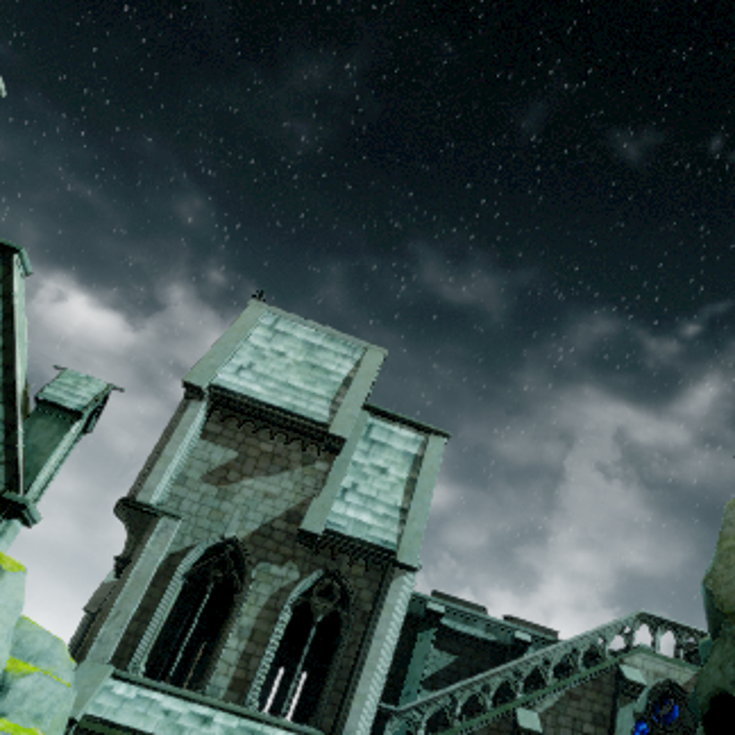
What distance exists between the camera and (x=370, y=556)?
22860mm

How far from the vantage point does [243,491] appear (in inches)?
930

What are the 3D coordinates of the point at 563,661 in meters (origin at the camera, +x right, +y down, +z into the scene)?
(7.14, 10.56, 24.87)

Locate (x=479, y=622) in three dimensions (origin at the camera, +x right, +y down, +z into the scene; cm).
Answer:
(415, 910, 2525)

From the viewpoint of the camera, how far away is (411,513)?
79.3 feet

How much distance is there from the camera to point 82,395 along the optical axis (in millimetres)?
18994

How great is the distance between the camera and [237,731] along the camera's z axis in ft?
64.5

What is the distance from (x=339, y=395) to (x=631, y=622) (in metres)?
12.9

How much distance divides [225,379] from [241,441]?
2194 millimetres

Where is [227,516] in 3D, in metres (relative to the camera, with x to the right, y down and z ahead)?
(-3.98, 4.57, 23.14)

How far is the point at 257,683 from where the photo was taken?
814 inches

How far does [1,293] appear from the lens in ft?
64.6

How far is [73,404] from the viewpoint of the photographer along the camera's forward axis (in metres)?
18.7

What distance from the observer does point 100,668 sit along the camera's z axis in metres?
20.2

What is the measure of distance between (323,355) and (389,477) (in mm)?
5512

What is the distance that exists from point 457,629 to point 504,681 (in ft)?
7.84

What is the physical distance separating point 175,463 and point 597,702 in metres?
15.3

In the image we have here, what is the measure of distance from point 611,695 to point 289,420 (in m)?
13.8
